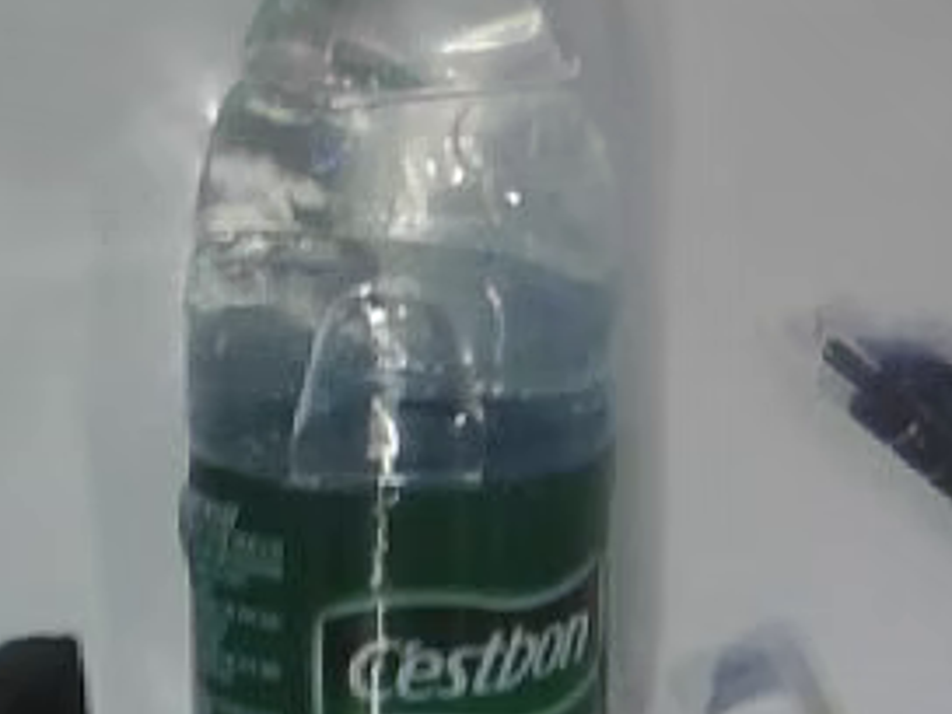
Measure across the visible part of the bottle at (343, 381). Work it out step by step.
True size ≈ 5.7 cm
Endpoints: (192, 378), (612, 388)
Apparent size = √((612 - 192)² + (388 - 378)²) = 420 px
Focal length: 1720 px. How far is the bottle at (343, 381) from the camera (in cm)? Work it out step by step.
Distance from the camera = focal length · true size / apparent size = 1720 · 5.7 / 420 = 23.3 cm
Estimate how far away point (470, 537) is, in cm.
21.9
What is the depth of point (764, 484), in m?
0.272
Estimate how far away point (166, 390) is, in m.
0.275
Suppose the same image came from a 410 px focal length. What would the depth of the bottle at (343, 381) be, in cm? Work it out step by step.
Distance from the camera = focal length · true size / apparent size = 410 · 5.7 / 420 = 5.6 cm
